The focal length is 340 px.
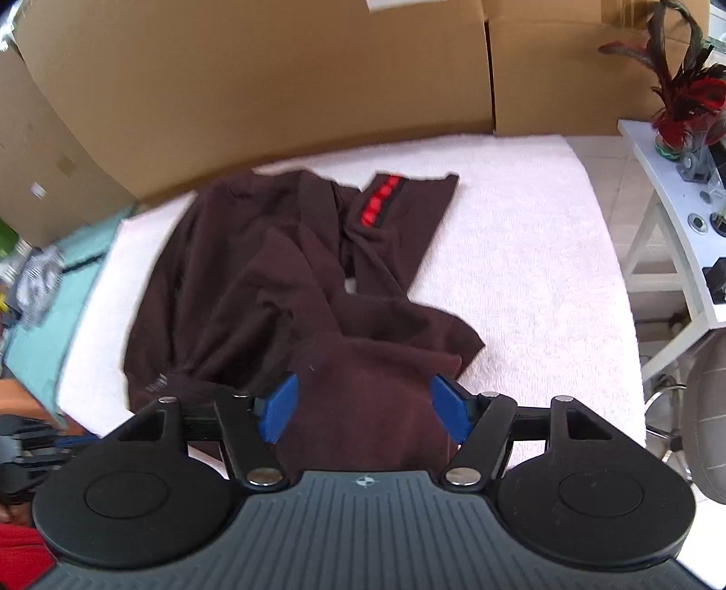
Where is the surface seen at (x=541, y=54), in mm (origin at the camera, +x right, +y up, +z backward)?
(162, 224, -221)

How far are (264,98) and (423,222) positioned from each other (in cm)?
21.9

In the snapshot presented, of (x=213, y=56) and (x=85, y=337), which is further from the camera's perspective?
(x=85, y=337)

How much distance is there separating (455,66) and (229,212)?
0.28 meters

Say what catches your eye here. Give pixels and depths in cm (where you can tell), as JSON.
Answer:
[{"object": "dark brown garment", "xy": [254, 291], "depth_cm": 26.0}, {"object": "white cover", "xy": [536, 273], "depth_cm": 23.9}, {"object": "white side table", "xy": [659, 191]}, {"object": "cardboard boxes", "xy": [273, 77], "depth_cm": 28.4}]

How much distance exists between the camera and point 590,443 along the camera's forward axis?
6.0 cm

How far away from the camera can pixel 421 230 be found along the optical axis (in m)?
0.29

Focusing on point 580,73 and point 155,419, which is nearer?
point 155,419

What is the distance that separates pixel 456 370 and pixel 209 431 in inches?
6.42

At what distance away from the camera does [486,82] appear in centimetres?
27.2

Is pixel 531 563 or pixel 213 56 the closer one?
pixel 531 563

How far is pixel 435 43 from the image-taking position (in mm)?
239

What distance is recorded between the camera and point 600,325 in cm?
19.8

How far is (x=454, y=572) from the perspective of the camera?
0.04 metres

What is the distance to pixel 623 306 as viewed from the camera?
0.640ft

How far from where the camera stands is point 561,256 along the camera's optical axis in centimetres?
23.8

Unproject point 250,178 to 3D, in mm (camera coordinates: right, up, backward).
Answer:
(-123, 128, -342)

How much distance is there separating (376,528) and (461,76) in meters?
0.35
